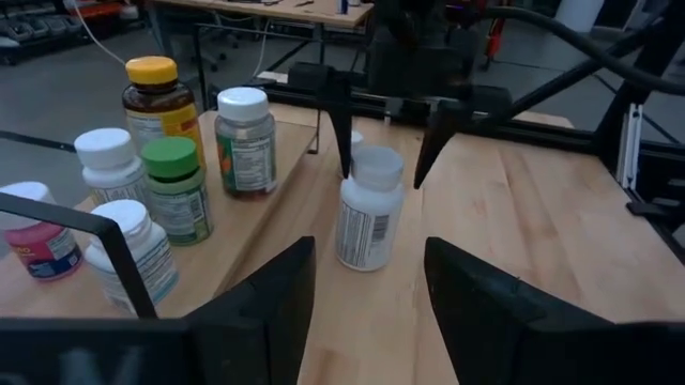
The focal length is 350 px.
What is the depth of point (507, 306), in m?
0.064
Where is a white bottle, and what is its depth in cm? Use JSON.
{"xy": [370, 214], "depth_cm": 32.7}
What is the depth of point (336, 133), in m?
0.310
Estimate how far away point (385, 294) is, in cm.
37.1
